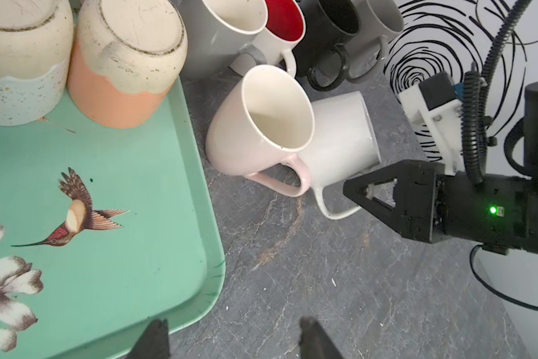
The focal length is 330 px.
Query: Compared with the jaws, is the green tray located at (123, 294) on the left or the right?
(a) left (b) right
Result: (a)
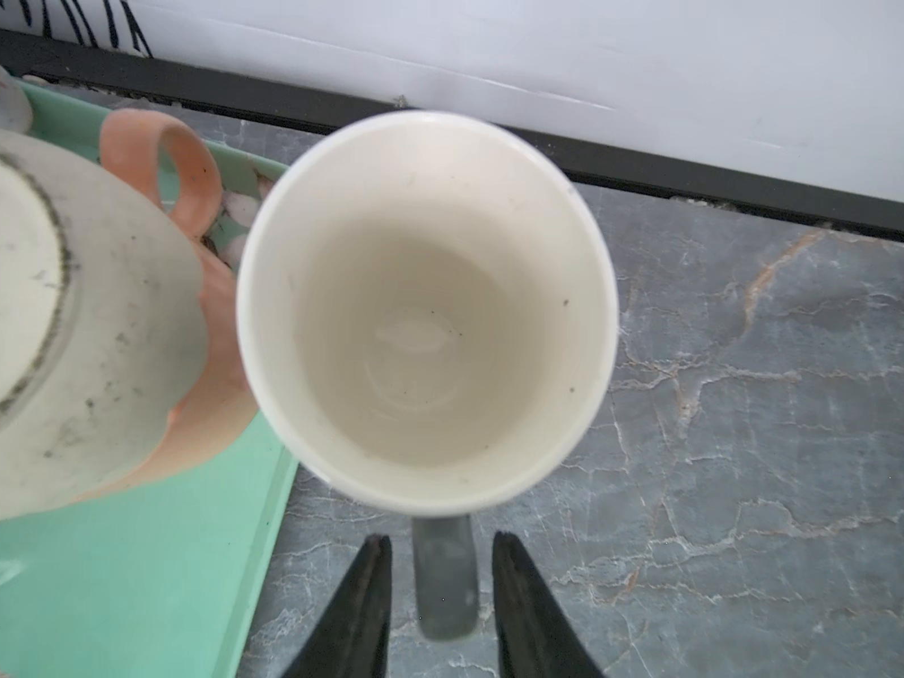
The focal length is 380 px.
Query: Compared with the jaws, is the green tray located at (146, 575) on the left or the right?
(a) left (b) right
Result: (a)
